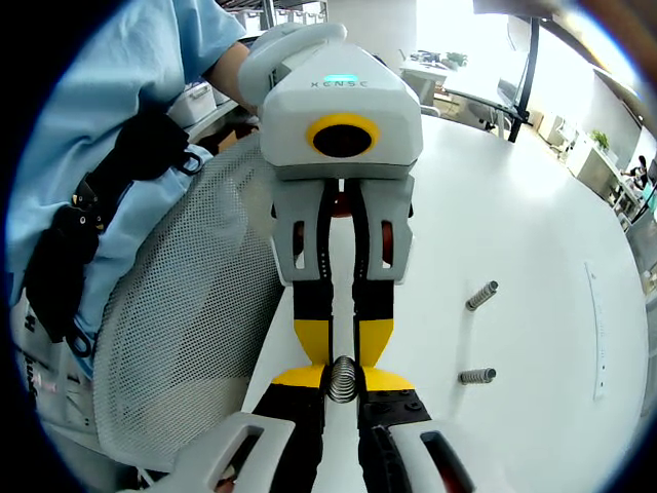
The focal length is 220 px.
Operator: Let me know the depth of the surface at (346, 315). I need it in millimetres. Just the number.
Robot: 243
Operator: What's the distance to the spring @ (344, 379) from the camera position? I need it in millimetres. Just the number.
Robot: 107
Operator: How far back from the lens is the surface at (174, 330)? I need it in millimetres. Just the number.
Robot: 180
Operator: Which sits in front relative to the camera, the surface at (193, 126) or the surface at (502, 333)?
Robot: surface at (502, 333)
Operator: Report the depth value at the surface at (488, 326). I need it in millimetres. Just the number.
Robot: 216
